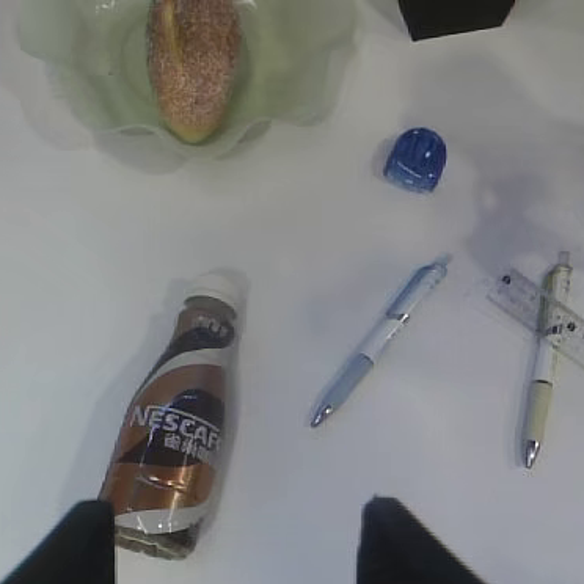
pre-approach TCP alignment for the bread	2.2 centimeters left, then 8.3 centimeters up.
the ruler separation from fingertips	43.4 centimeters.
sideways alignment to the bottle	3.3 centimeters left.
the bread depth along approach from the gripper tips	41.9 centimeters.
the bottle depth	40.0 centimeters.
